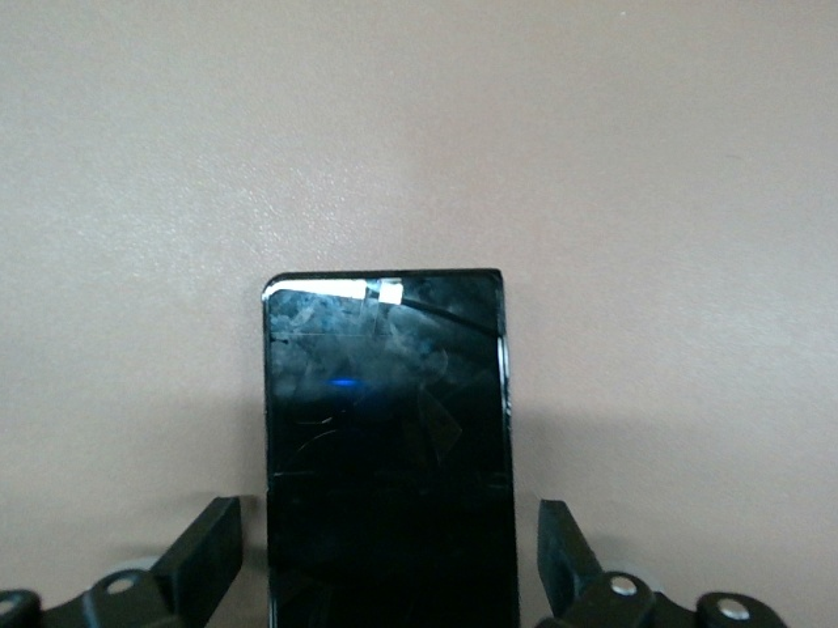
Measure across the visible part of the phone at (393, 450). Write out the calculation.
True span ~ 6.7 cm
Opposite edges: (267, 453), (509, 448)
Span in pixels = sqrt((509 - 267)**2 + (453 - 448)**2) = 242 px
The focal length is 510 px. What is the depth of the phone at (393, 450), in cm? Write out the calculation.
Distance from the camera = focal length * true span / span in pixels = 510 * 6.7 / 242 = 14.1 cm
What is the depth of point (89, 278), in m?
0.15
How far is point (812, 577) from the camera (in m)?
0.17
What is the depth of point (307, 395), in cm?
14.0
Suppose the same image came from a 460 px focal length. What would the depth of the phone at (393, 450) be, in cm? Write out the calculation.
Distance from the camera = focal length * true span / span in pixels = 460 * 6.7 / 242 = 12.7 cm
